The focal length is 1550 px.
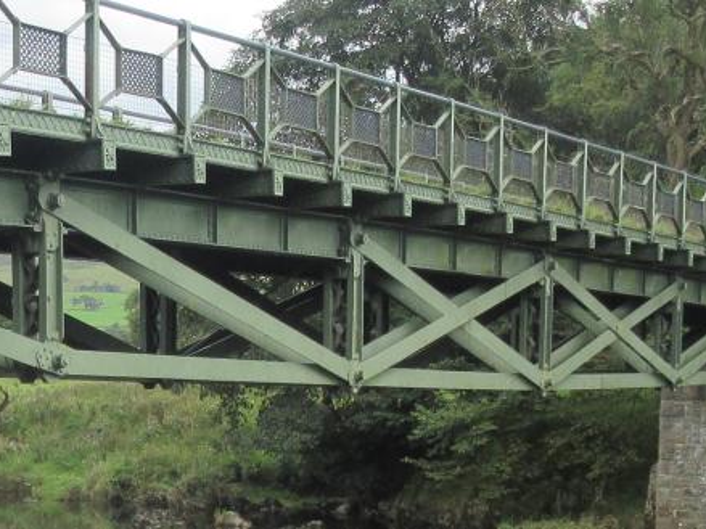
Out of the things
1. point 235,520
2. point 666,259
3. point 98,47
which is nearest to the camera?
point 98,47

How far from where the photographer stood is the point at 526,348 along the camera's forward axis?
16186 millimetres

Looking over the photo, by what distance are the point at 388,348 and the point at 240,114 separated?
2771 millimetres

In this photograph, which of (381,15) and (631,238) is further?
(381,15)

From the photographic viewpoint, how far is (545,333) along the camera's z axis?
52.5ft

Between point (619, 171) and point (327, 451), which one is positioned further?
point (327, 451)

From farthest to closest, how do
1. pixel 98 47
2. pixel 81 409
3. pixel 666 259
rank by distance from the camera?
pixel 81 409 → pixel 666 259 → pixel 98 47

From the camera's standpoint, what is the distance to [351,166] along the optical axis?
1308 cm

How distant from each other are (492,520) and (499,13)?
22.1 m

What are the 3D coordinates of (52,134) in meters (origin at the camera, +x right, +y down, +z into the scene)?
(-1.91, -0.83, 10.04)

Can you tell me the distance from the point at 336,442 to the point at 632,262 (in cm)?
1781

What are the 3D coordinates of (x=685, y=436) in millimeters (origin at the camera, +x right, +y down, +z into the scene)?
(5139, 2663, 23610)

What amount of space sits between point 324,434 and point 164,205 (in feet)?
76.3

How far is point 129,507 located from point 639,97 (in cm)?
1665

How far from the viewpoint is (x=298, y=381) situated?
12.7 meters

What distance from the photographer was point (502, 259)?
15.7 metres

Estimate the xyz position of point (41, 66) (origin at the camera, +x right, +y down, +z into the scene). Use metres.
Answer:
(-2.01, -1.28, 10.22)

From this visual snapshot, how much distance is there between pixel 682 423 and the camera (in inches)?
930

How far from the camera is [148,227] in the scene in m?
11.7

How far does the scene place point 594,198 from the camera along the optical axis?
54.4 feet

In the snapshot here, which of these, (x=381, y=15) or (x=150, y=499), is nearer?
(x=150, y=499)

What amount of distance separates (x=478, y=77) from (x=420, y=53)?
2033 mm

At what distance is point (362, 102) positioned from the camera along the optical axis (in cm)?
2376
